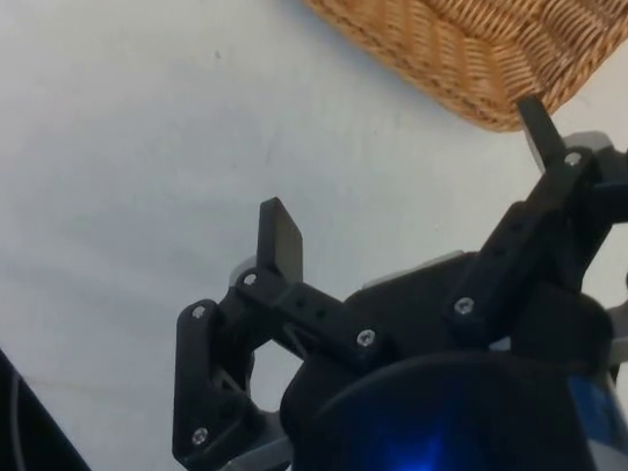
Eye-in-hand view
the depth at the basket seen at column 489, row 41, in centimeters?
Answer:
46.7 centimeters or so.
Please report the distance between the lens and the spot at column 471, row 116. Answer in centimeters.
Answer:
I'd say 44.2 centimeters.
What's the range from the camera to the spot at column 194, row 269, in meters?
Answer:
0.607 meters from the camera.
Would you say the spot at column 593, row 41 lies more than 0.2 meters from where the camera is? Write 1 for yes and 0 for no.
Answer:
1
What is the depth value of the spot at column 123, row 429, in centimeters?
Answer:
The depth is 74.4 centimeters.
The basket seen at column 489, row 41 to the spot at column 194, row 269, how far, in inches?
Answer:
About 11.9 inches, straight-line.
